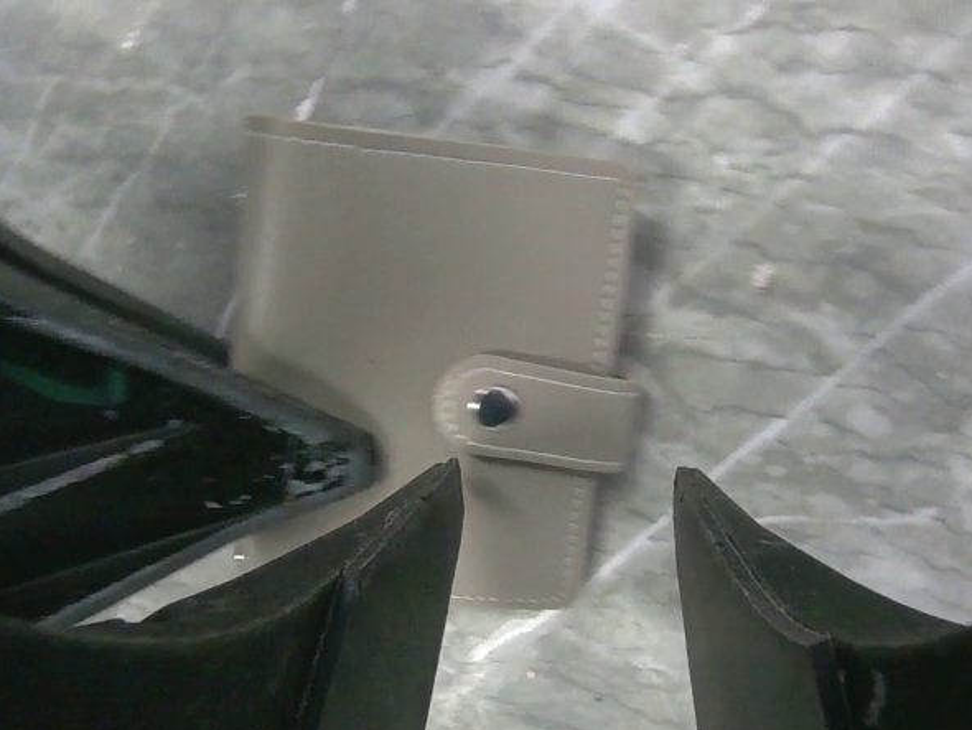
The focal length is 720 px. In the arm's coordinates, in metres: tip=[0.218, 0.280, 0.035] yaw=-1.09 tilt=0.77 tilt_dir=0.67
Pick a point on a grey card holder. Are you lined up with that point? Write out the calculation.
Grey card holder: pixel (435, 248)
Where the gripper would land, going straight down: (571, 472)
Gap right in the picture ≈ -0.023 m
Gap up in the picture ≈ 0.048 m
Picture right, in the arm's axes = (cos(yaw), sin(yaw)) = (cos(-1.09), sin(-1.09)) = (0.462, -0.887)
Picture up, in the arm's axes = (-sin(yaw), cos(yaw)) = (0.887, 0.462)
Move = gap right * picture right + gap up * picture up = -0.023 * (0.462, -0.887) + 0.048 * (0.887, 0.462) = (0.032, 0.043) m
Goal = tip + move = (0.218, 0.280) + (0.032, 0.043) = (0.250, 0.323) m
Distance to move = sqrt(0.032^2 + 0.043^2) = 0.054 m
Lined up (within 0.02 m)? 0.054 >= 0.02, so no
